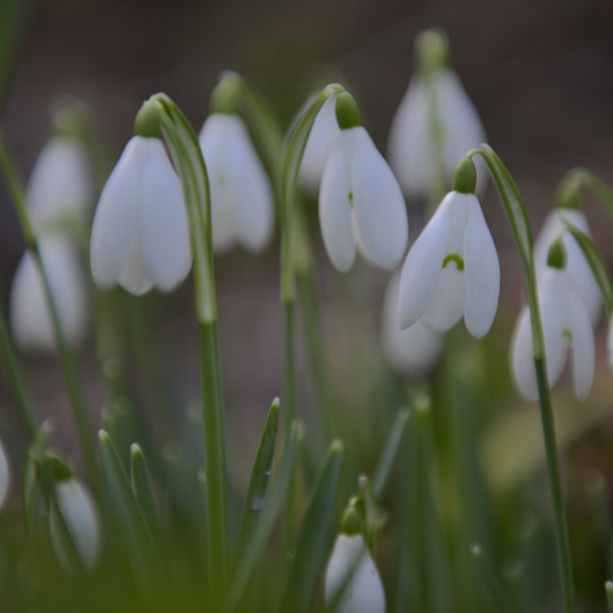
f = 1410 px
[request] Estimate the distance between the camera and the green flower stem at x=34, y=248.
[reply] around 9.7 inches
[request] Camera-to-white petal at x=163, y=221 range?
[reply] around 8.0 inches
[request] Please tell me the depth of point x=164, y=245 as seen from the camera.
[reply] around 8.1 inches
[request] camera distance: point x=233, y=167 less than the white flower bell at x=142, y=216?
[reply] nope
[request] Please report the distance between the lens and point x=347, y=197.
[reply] around 8.6 inches
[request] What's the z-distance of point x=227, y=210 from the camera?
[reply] around 9.4 inches
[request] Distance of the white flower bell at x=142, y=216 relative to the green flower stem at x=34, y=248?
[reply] around 1.9 inches
